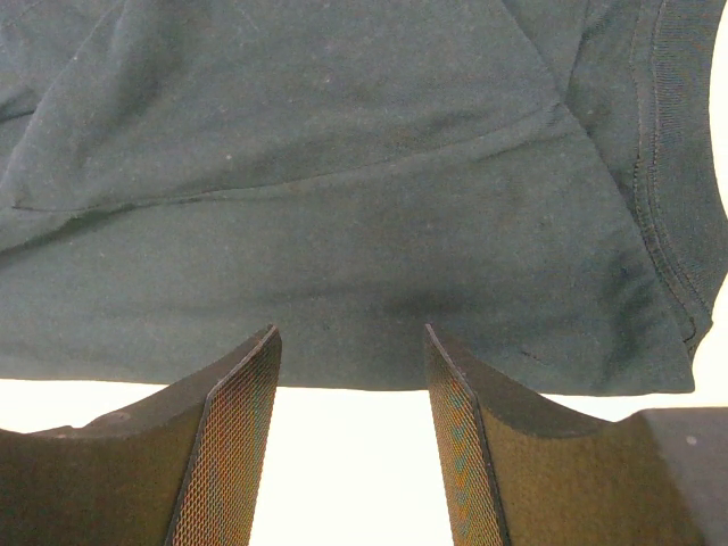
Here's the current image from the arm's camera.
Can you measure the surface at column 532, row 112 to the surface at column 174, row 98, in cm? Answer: 15.7 centimeters
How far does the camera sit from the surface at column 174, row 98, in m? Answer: 0.203 meters
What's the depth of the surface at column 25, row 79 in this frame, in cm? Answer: 22.2 centimeters
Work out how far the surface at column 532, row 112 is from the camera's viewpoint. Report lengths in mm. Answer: 179 millimeters
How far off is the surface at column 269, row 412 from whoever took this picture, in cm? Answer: 13.4 centimeters
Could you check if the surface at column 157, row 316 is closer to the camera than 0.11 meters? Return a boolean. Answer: false
